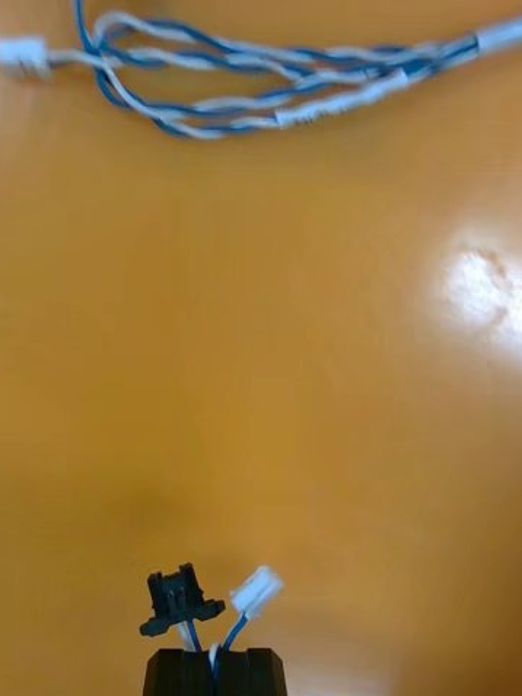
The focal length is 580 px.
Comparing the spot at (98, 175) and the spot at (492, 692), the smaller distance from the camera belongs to the spot at (98, 175).
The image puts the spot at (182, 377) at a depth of 11.3 centimetres.
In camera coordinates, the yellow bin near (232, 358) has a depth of 11.4 centimetres.
